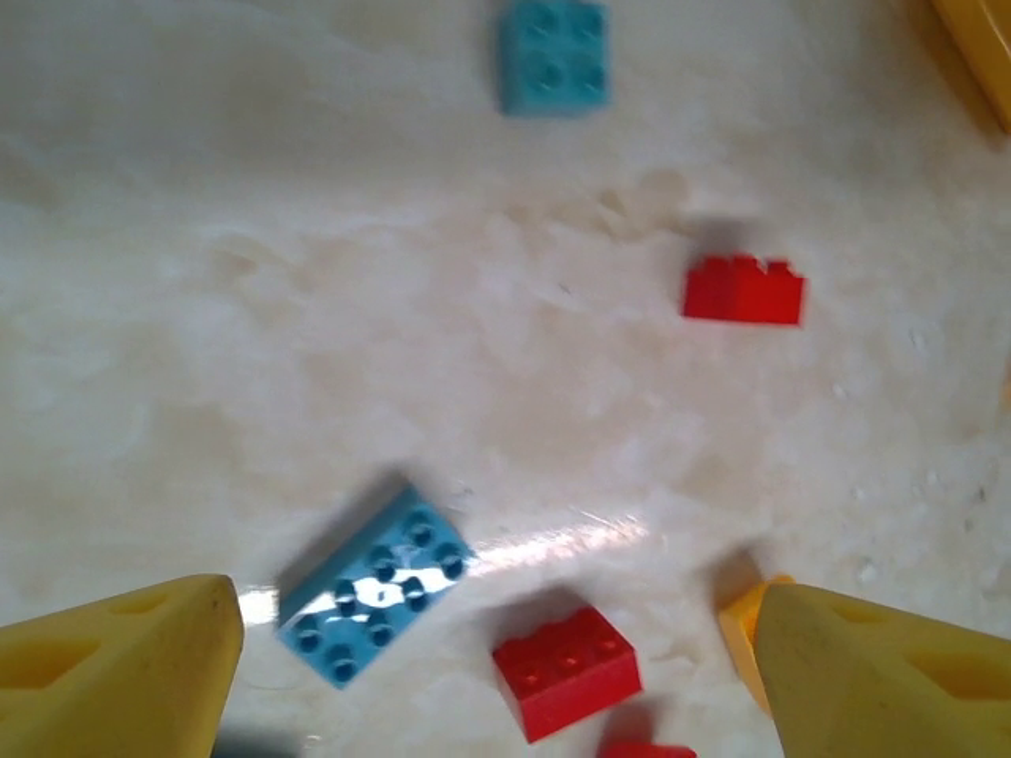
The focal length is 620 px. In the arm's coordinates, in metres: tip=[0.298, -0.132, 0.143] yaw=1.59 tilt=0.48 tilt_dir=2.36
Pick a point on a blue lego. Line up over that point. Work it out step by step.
Blue lego: at (384, 577)
Going straight down, the gripper lands at: (366, 438)
Error right in the picture ≈ 0.001 m
Error up in the picture ≈ -0.042 m
Picture right, in the arm's axes = (cos(yaw), sin(yaw)) = (cos(1.59), sin(1.59)) = (-0.019, 1.000)
Picture up, in the arm's axes = (-sin(yaw), cos(yaw)) = (-1.000, -0.019)
Move = error right × picture right + error up × picture up = 0.001 × (-0.019, 1.000) + (-0.042) × (-1.000, -0.019) = (0.042, 0.002) m
Goal = tip + move = (0.298, -0.132) + (0.042, 0.002) = (0.340, -0.130) m
Length of the move = √(0.042² + 0.002²) = 0.042 m
Lined up before moving (within 0.02 m)? 0.042 ≥ 0.02, so no
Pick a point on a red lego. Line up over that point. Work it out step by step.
Red lego: at (574, 670)
Going straight down, the gripper lands at: (366, 438)
Error right in the picture ≈ 0.068 m
Error up in the picture ≈ -0.085 m
Picture right, in the arm's axes = (cos(yaw), sin(yaw)) = (cos(1.59), sin(1.59)) = (-0.019, 1.000)
Picture up, in the arm's axes = (-sin(yaw), cos(yaw)) = (-1.000, -0.019)
Move = error right × picture right + error up × picture up = 0.068 × (-0.019, 1.000) + (-0.085) × (-1.000, -0.019) = (0.084, 0.070) m
Goal = tip + move = (0.298, -0.132) + (0.084, 0.070) = (0.382, -0.062) m
Length of the move = √(0.084² + 0.070²) = 0.109 m
Lined up before moving (within 0.02 m)? 0.109 ≥ 0.02, so no
